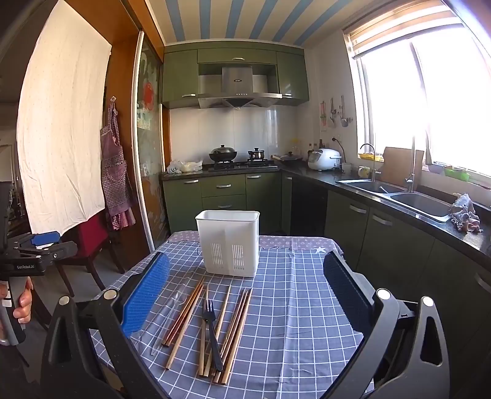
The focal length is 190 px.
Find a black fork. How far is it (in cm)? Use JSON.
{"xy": [211, 331], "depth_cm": 28.0}
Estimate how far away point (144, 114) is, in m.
1.368
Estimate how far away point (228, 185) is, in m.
1.951
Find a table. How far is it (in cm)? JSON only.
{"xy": [301, 307], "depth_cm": 33.5}
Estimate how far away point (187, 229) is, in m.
2.028
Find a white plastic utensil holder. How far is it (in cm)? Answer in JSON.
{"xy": [229, 242], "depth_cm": 42.3}
